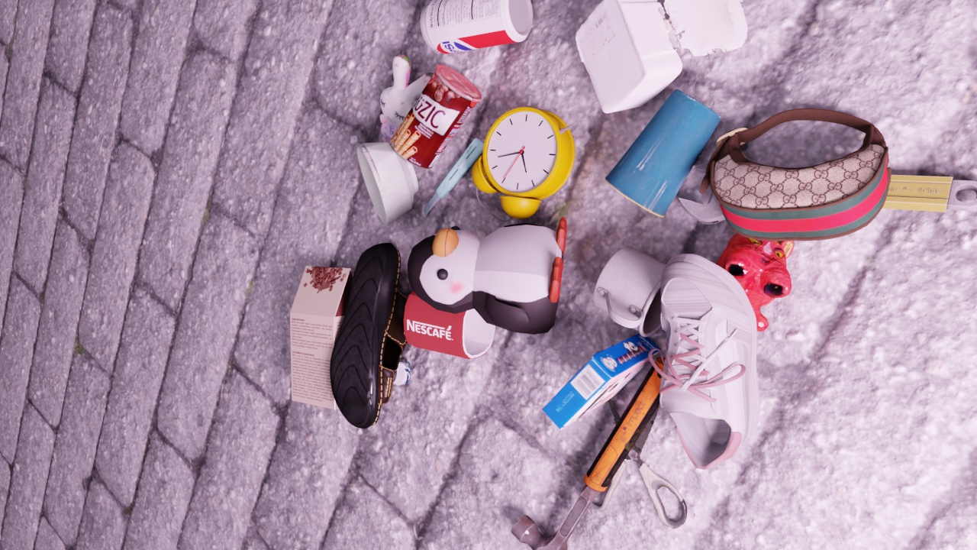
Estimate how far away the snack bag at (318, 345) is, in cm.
107.3
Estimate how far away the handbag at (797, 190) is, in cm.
68.4
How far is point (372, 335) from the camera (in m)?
0.973
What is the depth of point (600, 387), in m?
0.760
